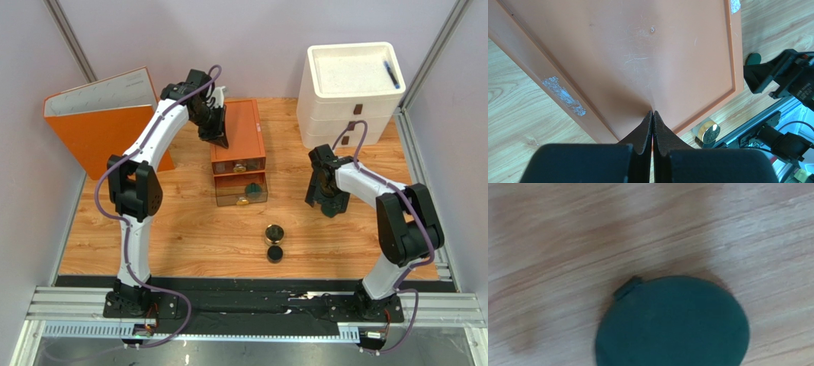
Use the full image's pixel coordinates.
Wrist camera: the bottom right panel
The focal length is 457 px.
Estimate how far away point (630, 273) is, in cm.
14.6
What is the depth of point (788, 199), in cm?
13.7
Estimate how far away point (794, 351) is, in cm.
16.7
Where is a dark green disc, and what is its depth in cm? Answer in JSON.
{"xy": [671, 344], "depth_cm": 15.2}
